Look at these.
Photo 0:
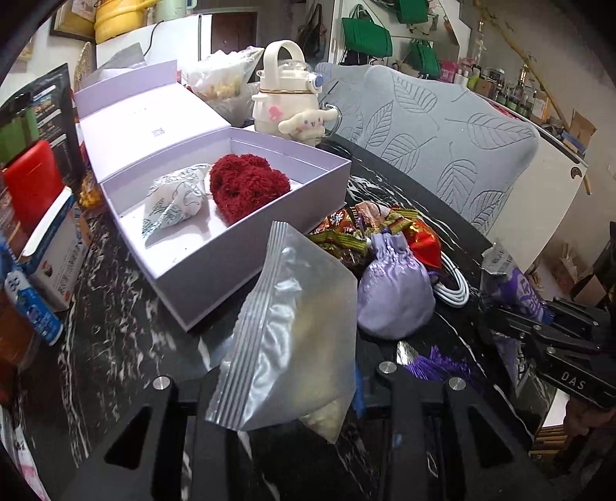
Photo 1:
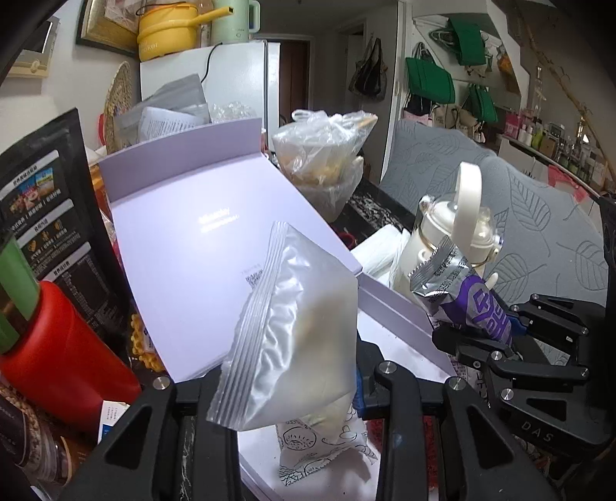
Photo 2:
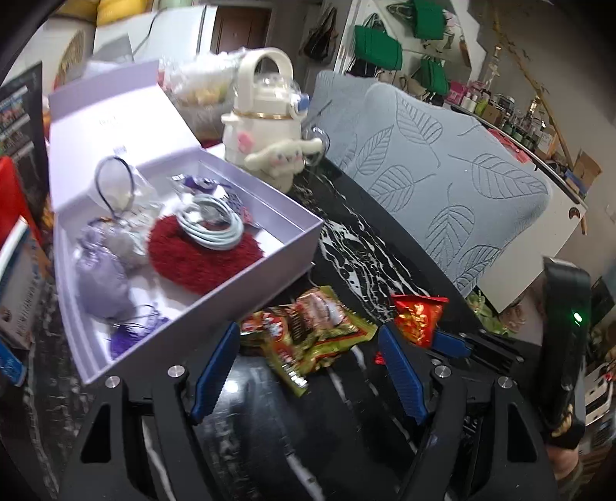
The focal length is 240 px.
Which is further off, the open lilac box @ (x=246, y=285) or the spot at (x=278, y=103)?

The spot at (x=278, y=103).

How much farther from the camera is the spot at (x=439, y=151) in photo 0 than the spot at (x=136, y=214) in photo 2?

21 cm.

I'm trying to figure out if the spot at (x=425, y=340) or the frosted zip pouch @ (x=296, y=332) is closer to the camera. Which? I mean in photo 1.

The frosted zip pouch @ (x=296, y=332).

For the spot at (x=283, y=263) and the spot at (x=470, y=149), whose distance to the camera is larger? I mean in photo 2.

The spot at (x=470, y=149).

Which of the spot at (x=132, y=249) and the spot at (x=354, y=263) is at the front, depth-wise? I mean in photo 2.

The spot at (x=132, y=249).

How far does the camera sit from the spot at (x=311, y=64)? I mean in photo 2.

About 176 cm.

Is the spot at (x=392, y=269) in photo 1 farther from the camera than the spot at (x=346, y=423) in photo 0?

Yes.

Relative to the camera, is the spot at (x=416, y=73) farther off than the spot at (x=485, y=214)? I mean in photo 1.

Yes.

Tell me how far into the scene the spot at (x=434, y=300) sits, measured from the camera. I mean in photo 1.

About 11 cm.

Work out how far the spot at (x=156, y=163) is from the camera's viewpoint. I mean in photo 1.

About 22 cm.

